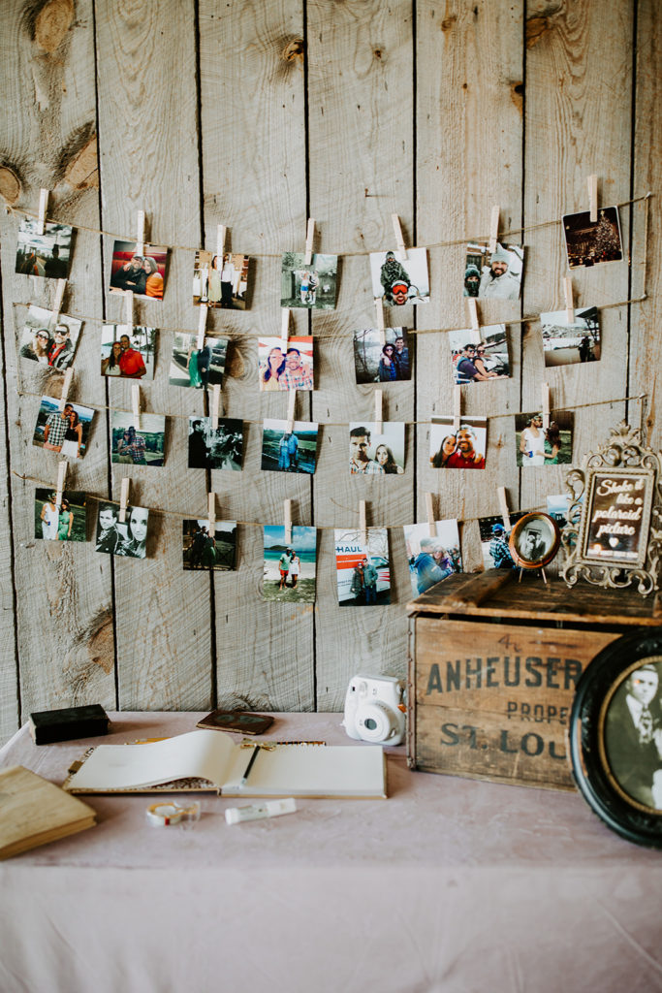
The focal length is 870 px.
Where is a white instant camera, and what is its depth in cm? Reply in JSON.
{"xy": [375, 709], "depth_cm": 146.6}
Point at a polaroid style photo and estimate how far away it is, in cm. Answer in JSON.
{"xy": [289, 564], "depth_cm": 162.5}
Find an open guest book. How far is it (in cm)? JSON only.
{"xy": [234, 767], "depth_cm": 139.0}
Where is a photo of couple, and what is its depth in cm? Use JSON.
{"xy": [48, 337], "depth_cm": 162.1}
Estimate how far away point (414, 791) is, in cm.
133.0
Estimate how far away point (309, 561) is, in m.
1.62
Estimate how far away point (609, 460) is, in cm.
148.1
